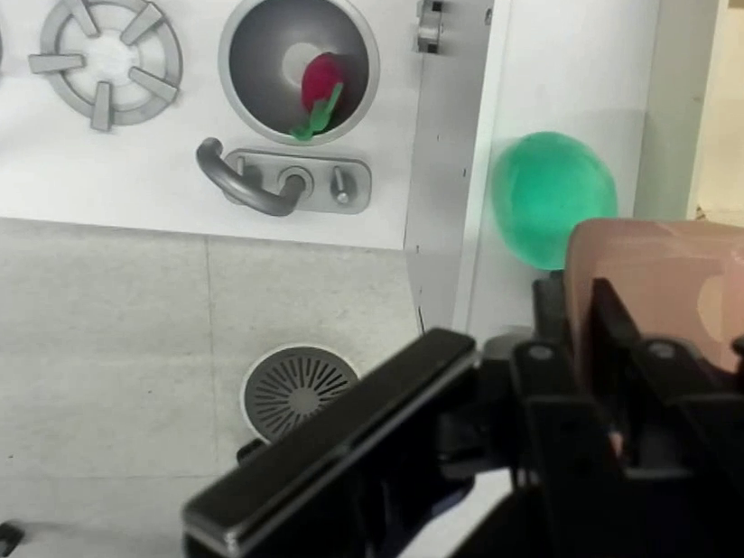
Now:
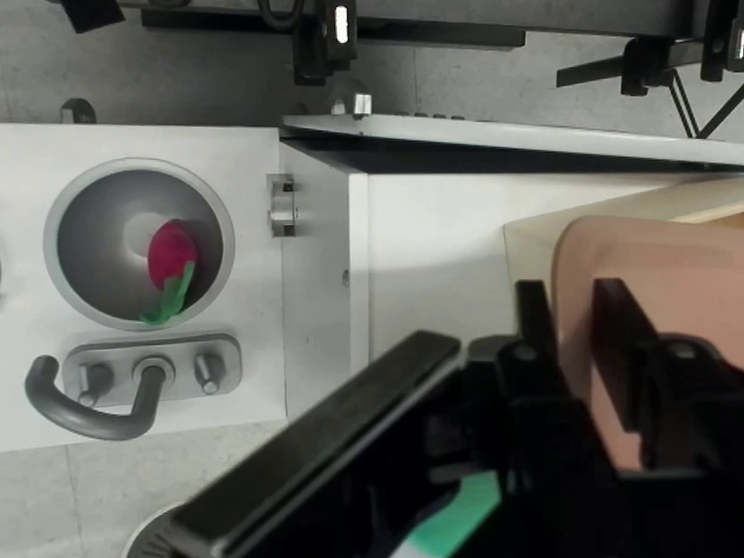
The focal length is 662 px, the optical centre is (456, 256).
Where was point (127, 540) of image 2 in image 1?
[249, 367]
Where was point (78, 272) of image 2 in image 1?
[243, 83]
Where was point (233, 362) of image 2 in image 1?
[364, 185]
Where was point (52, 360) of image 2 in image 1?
[219, 143]
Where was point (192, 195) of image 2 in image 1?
[348, 27]
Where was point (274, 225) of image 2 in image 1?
[420, 45]
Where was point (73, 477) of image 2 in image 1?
[211, 302]
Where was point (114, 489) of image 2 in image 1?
[243, 320]
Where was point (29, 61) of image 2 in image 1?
out of view
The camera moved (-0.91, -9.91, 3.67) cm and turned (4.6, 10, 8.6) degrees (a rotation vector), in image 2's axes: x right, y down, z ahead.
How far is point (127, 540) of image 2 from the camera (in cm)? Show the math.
Same point in image 1: (249, 367)
Lens distortion: small
With the camera's turn undone = (249, 367) rotated by (-4.6, -10, -8.6) degrees = (134, 475)
Disparity in y = 475 - 540 = -65 px
Pixels from centre = 475 - 256 = 219 px
Depth = (focal length * move down - pixels from centre * move ahead) / disparity = (662 * (-9.91) - 219 * 3.67) / (-65) = (-6560.42 - 803.73) / (-65) = -7364.15 / (-65) = 113.3 cm
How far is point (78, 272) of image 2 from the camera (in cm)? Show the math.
Same point in image 1: (243, 83)
Lens distortion: small
With the camera's turn undone = (243, 83) rotated by (-4.6, -10, -8.6) degrees = (90, 172)
Disparity in y = 172 - 272 = -100 px
Pixels from centre = 172 - 256 = -84 px
Depth = (focal length * move down - pixels from centre * move ahead) / disparity = (662 * (-9.91) - (-84) * 3.67) / (-100) = (-6560.42 - (-308.28)) / (-100) = -6252.14 / (-100) = 62.5 cm
